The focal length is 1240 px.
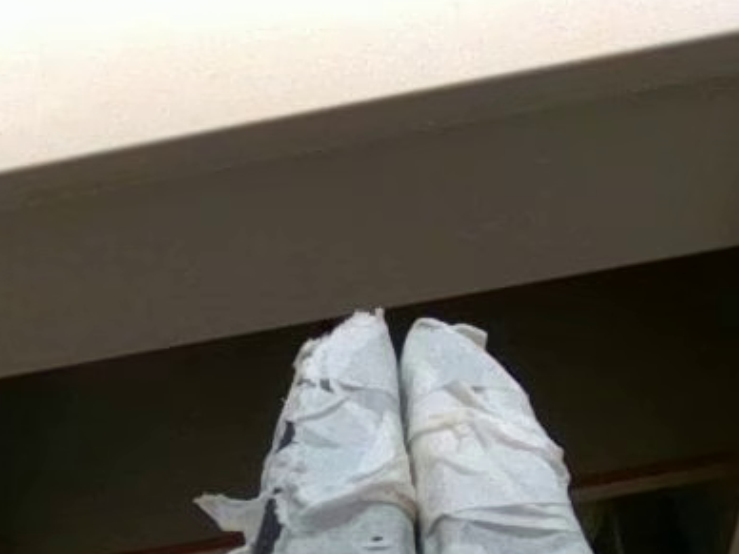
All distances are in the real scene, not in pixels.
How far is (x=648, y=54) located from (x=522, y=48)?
0.120 ft

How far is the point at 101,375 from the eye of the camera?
879mm

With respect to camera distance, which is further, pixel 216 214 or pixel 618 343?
pixel 618 343

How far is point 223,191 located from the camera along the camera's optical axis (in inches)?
15.88

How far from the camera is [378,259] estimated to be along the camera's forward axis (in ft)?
1.432

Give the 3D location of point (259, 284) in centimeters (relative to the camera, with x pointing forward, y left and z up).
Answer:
(44.1, 4.0, -0.3)

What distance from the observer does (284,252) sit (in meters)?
0.429

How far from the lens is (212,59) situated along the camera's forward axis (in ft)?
1.305

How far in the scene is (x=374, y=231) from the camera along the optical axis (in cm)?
42.5

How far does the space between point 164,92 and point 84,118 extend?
0.085ft

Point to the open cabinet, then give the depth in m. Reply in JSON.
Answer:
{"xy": [115, 455], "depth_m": 0.837}

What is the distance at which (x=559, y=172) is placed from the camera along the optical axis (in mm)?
419

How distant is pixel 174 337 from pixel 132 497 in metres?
0.378

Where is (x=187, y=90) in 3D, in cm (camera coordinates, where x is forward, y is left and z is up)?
(38.8, 5.6, 5.6)

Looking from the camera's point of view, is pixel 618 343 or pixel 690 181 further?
pixel 618 343

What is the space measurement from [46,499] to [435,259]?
473 mm

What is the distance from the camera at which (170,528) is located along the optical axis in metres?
0.792
